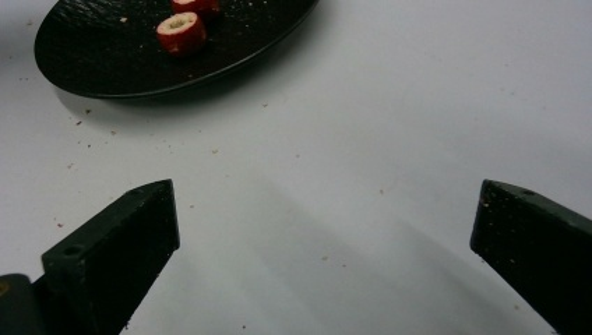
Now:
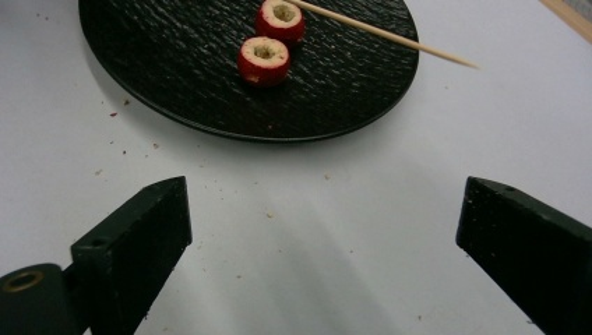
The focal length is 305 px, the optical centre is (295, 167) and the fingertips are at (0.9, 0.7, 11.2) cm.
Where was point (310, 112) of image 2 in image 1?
[229, 55]
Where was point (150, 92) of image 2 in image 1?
[91, 88]
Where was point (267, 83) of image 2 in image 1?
[188, 48]
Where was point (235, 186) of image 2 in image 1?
[181, 139]
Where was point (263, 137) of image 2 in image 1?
[188, 82]
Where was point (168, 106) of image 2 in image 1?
[106, 91]
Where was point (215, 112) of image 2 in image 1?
[145, 83]
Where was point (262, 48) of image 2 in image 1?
[176, 22]
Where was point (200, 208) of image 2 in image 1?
[154, 165]
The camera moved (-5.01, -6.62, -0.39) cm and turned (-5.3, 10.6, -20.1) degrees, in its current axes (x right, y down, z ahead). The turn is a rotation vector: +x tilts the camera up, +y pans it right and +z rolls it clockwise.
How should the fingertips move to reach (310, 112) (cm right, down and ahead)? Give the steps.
In image 1: (229, 55)
Lens distortion: small
Corrected for the turn = (229, 55) rotated by (5.3, -10.6, 20.1) degrees = (217, -12)
Disparity in y = -12 - 112 = -124 px
Pixels from centre = -12 - 167 = -179 px
Depth = (focal length · move down - pixels from centre · move ahead) / disparity = (305 · (-6.62) - (-179) · (-0.39)) / (-124) = (-2019.1 - 69.81) / (-124) = -2088.91 / (-124) = 16.8 cm
Right of the camera = (x - centre x) · depth / focal length = (310 - 295) · 16.8 / 305 = 0.8 cm
Down from the camera = (y - centre y) · depth / focal length = (112 - 167) · 16.8 / 305 = -3.0 cm
From the fingertips = (right, down, depth) - fingertips = (0.8, -3.0, 16.8) - (0.9, 0.7, 11.2) = (-0.1, -3.7, 5.6) cm
Is that point where the fingertips would close? no
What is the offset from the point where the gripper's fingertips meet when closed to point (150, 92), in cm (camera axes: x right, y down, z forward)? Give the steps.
In image 1: (91, 88)
Lens distortion: small
Corrected for the turn = (91, 88) rotated by (5.3, -10.6, 20.1) degrees = (42, -48)
Disparity in y = -48 - 92 = -140 px
Pixels from centre = -48 - 167 = -215 px
Depth = (focal length · move down - pixels from centre · move ahead) / disparity = (305 · (-6.62) - (-215) · (-0.39)) / (-140) = (-2019.1 - 83.85) / (-140) = -2102.95 / (-140) = 15.0 cm
Right of the camera = (x - centre x) · depth / focal length = (150 - 295) · 15.0 / 305 = -7.1 cm
Down from the camera = (y - centre y) · depth / focal length = (92 - 167) · 15.0 / 305 = -3.7 cm
From the fingertips = (right, down, depth) - fingertips = (-7.1, -3.7, 15.0) - (0.9, 0.7, 11.2) = (-8.0, -4.4, 3.8) cm
Is that point where the fingertips would close? no
